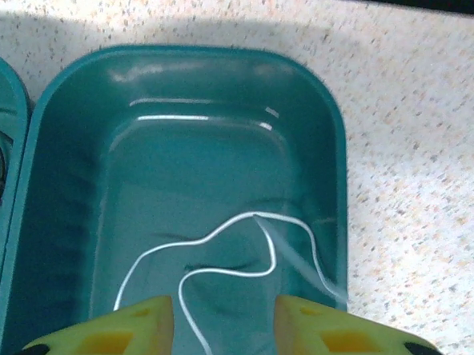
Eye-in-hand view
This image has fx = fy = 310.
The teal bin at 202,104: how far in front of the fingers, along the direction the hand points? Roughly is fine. The gripper's remaining advance to be level with the teal bin at 202,104 is 15 cm.
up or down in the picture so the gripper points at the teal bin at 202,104 In the camera picture, the jaws need to travel toward the teal bin at 202,104 by going up.
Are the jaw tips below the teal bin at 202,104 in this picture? Yes.
